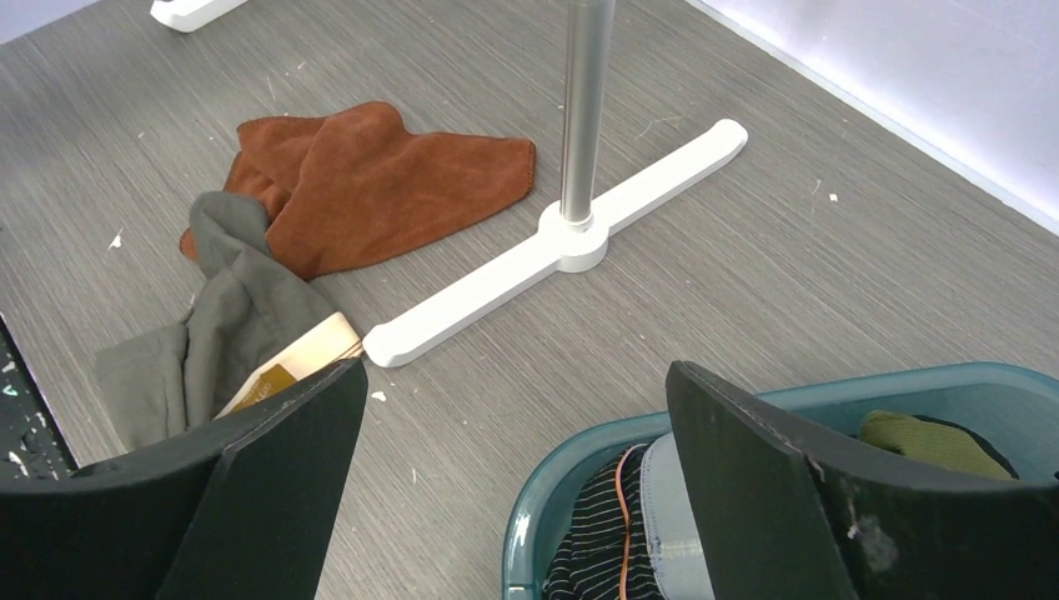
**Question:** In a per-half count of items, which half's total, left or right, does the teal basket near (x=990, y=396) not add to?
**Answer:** left

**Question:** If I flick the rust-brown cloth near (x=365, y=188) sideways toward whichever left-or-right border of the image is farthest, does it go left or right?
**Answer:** right

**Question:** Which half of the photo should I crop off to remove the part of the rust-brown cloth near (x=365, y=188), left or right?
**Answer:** left

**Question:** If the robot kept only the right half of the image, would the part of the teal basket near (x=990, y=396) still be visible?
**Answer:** yes

